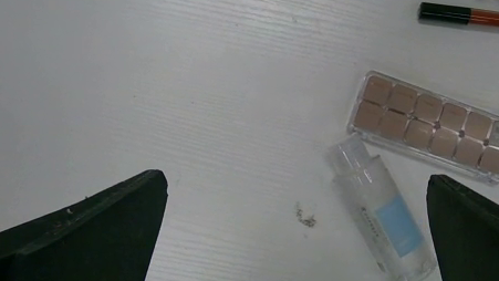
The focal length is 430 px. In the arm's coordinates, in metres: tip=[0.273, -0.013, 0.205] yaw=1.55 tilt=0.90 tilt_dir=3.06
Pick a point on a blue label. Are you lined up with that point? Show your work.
Blue label: pixel (396, 219)
Going straight down, the gripper lands at: (286, 155)
Error right in the picture ≈ 0.078 m
Error up in the picture ≈ -0.044 m
Picture right, in the arm's axes = (cos(yaw), sin(yaw)) = (cos(1.55), sin(1.55)) = (0.021, 1.000)
Picture up, in the arm's axes = (-sin(yaw), cos(yaw)) = (-1.000, 0.021)
Move = error right × picture right + error up × picture up = 0.078 × (0.021, 1.000) + (-0.044) × (-1.000, 0.021) = (0.046, 0.077) m
Goal = tip + move = (0.273, -0.013) + (0.046, 0.077) = (0.319, 0.064) m
Distance to move = √(0.046² + 0.077²) = 0.090 m
Lined up (within 0.02 m)? 0.090 ≥ 0.02, so no
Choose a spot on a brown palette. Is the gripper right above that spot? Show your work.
Brown palette: pixel (401, 116)
Going straight down, the gripper lands at: (286, 155)
Error right in the picture ≈ 0.088 m
Error up in the picture ≈ 0.030 m
Picture right, in the arm's axes = (cos(yaw), sin(yaw)) = (cos(1.55), sin(1.55)) = (0.021, 1.000)
Picture up, in the arm's axes = (-sin(yaw), cos(yaw)) = (-1.000, 0.021)
Move = error right × picture right + error up × picture up = 0.088 × (0.021, 1.000) + 0.030 × (-1.000, 0.021) = (-0.028, 0.089) m
Goal = tip + move = (0.273, -0.013) + (-0.028, 0.089) = (0.245, 0.076) m
Distance to move = √((-0.028)² + 0.089²) = 0.093 m
Lined up (within 0.02 m)? 0.093 ≥ 0.02, so no
